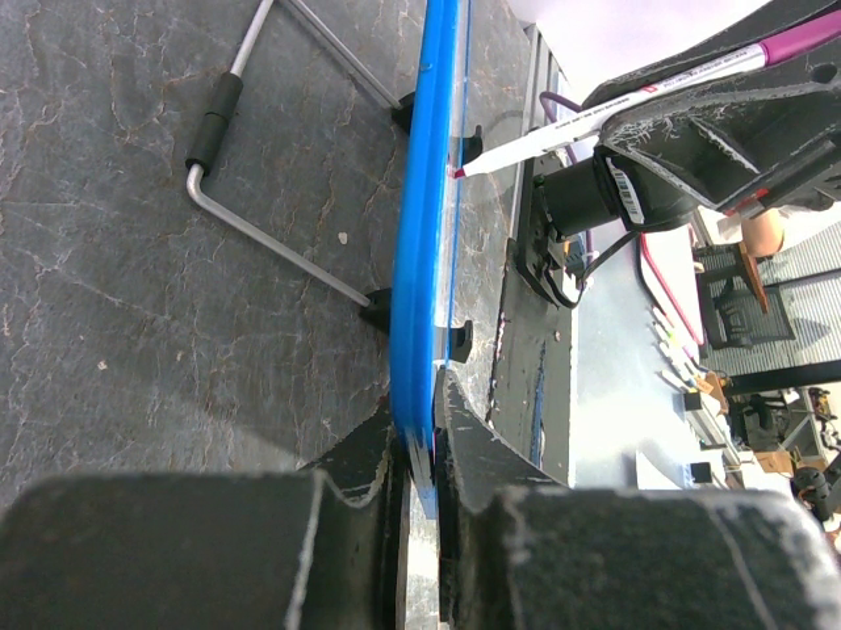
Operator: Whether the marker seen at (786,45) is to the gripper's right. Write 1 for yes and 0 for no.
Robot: 1
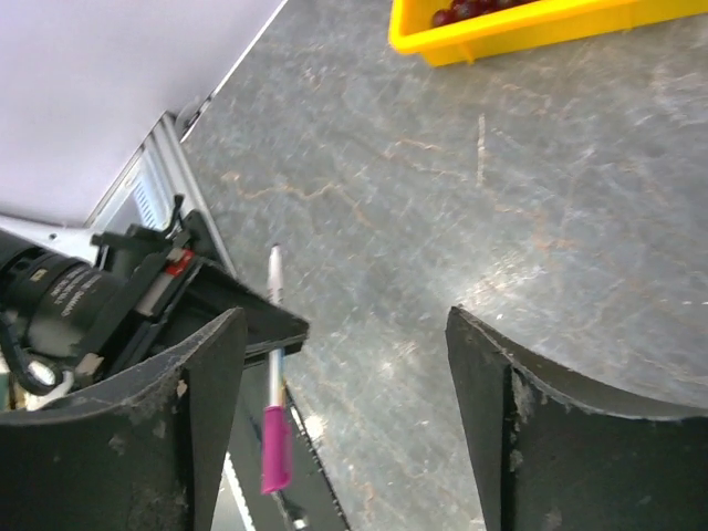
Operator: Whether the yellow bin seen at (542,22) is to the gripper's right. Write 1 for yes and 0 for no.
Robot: 1
